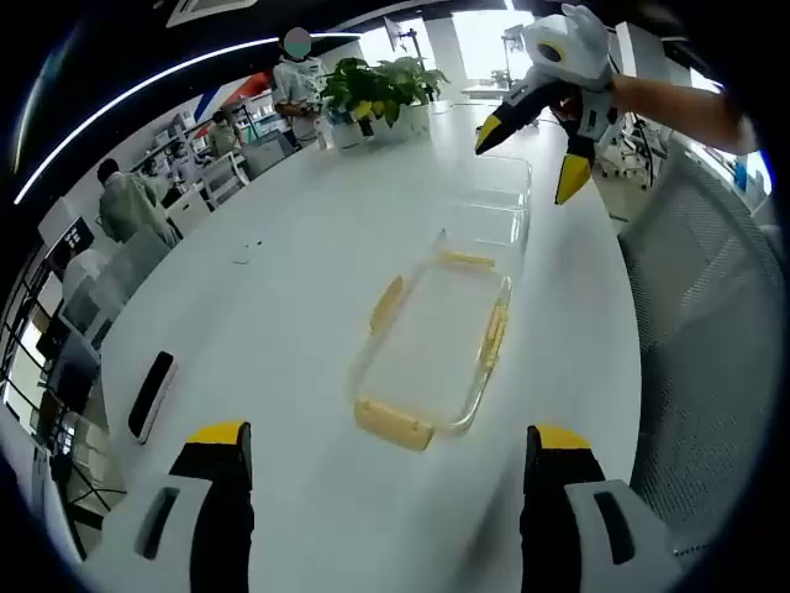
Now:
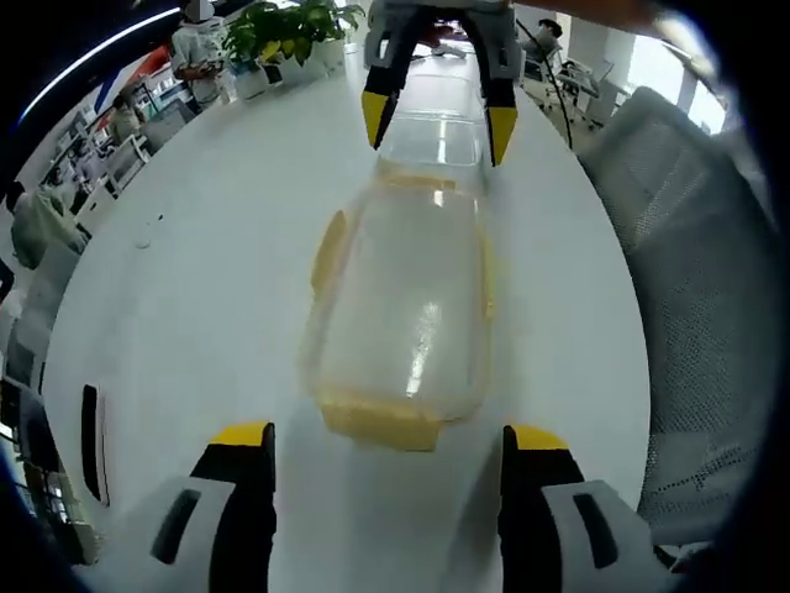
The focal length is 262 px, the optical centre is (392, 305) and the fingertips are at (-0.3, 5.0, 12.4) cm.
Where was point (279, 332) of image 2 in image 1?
[339, 354]
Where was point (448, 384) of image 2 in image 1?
[446, 408]
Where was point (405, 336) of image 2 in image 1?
[426, 372]
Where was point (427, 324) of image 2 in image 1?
[443, 367]
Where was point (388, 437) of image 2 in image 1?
[394, 436]
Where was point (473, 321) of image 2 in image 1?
[476, 369]
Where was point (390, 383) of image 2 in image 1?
[408, 400]
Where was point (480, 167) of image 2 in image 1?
[517, 249]
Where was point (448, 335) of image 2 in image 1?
[456, 376]
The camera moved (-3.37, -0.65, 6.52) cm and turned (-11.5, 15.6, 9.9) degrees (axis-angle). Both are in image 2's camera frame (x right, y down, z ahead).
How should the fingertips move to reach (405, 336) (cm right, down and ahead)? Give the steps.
Same point in image 1: (426, 372)
Lens distortion: small
Without the rotation = (426, 372) rotated by (11.5, -15.6, -9.9) degrees = (361, 317)
Disparity in x = 361 − 405 = -44 px
Pixels from centre = 361 − 392 = -31 px
Depth = (focal length × move right − pixels from centre × move ahead) / disparity = (262 × (-3.37) − (-31) × 6.52) / (-44) = (-882.94 − (-202.12)) / (-44) = -680.82 / (-44) = 15.5 cm
Right of the camera = (x − centre x) × depth / focal length = (405 − 392) × 15.5 / 262 = 0.8 cm
Down from the camera = (y − centre y) × depth / focal length = (336 − 305) × 15.5 / 262 = 1.8 cm
Offset = (right, down, depth) − fingertips = (0.8, 1.8, 15.5) − (-0.3, 5.0, 12.4) = (1.1, -3.2, 3.1) cm
Would closing now pinch that exact spot? no
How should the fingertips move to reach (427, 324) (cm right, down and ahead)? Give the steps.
Same point in image 1: (443, 367)
Lens distortion: small
Without the rotation = (443, 367) rotated by (11.5, -15.6, -9.9) degrees = (376, 309)
Disparity in x = 376 − 427 = -51 px
Pixels from centre = 376 − 392 = -16 px
Depth = (focal length × move right − pixels from centre × move ahead) / disparity = (262 × (-3.37) − (-16) × 6.52) / (-51) = (-882.94 − (-104.32)) / (-51) = -778.62 / (-51) = 15.3 cm
Right of the camera = (x − centre x) × depth / focal length = (427 − 392) × 15.3 / 262 = 2.0 cm
Down from the camera = (y − centre y) × depth / focal length = (324 − 305) × 15.3 / 262 = 1.1 cm
Offset = (right, down, depth) − fingertips = (2.0, 1.1, 15.3) − (-0.3, 5.0, 12.4) = (2.3, -3.9, 2.9) cm
Would closing now pinch that exact spot? no
